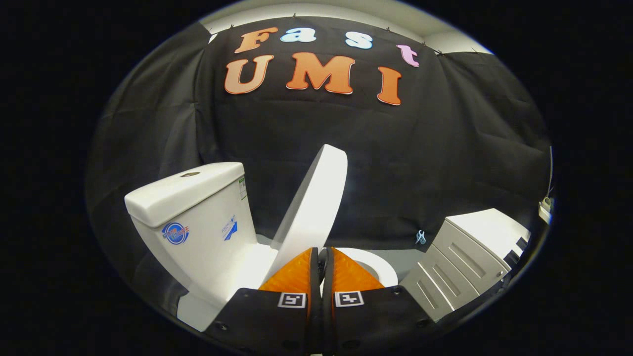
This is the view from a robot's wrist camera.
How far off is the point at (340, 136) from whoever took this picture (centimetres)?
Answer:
Depth: 93.1 centimetres.
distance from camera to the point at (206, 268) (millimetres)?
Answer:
About 226 millimetres.
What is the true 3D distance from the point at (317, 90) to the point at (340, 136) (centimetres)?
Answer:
Just about 36.1 centimetres.
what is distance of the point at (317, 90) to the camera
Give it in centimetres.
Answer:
The camera is 82.1 centimetres from the point at (317, 90).
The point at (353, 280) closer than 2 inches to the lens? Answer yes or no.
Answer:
No
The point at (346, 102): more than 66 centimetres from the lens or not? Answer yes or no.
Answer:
Yes
